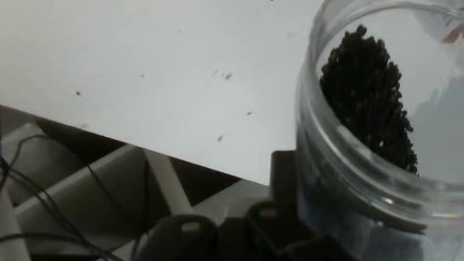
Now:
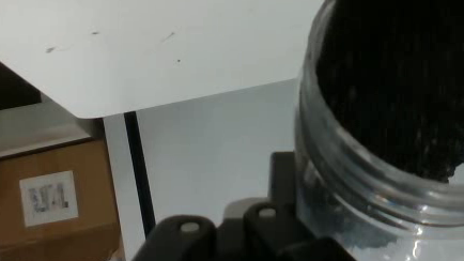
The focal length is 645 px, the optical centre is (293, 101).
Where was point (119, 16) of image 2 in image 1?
[262, 92]
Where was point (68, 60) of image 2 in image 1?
[238, 141]
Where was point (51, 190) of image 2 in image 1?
hidden
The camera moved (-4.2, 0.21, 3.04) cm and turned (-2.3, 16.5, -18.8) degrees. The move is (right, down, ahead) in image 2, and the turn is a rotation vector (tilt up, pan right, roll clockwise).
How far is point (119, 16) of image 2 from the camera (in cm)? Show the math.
Match in image 1: (262, 92)
Lens distortion: small
With the camera's turn undone = (262, 92) rotated by (2.3, -16.5, 18.8) degrees = (80, 23)
Parallax in x = 80 - 119 = -39 px
Pixels from centre = 80 - 293 = -213 px
Depth = (focal length * move right - pixels from centre * move ahead) / parallax = (645 * (-4.2) - (-213) * 3.04) / (-39) = (-2709 - (-647.52)) / (-39) = -2061.48 / (-39) = 52.9 cm
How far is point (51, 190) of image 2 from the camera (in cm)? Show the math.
Match in image 1: hidden, so can't triangulate
Depth by eye: about 126.9 cm
